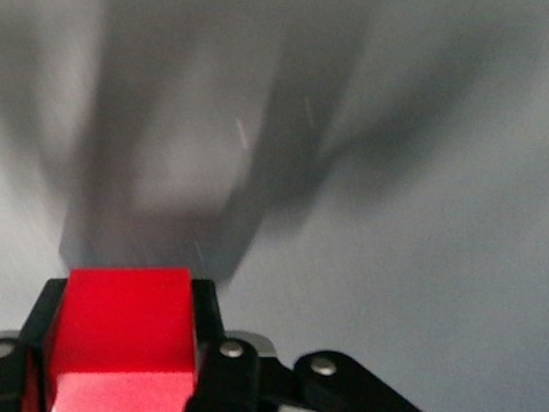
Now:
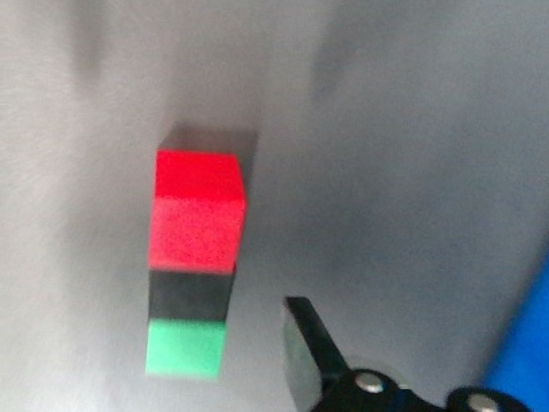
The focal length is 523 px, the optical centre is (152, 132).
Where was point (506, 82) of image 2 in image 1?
out of view
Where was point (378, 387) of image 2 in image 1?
on the gripper
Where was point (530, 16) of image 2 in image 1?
out of view
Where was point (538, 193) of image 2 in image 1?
out of view
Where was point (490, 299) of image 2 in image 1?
out of view
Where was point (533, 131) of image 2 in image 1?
out of view
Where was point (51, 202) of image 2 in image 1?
out of view
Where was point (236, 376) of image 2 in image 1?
out of view
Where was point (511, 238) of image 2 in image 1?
out of view
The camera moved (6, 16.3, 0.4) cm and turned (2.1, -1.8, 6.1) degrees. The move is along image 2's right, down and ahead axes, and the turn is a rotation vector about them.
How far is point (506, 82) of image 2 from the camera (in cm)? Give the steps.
In image 1: out of view, so can't triangulate
Depth by eye ≈ 20.9 cm
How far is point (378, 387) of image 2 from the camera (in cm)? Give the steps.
In image 1: it moves with the camera, so can't triangulate
Depth by eye ≈ 10.1 cm
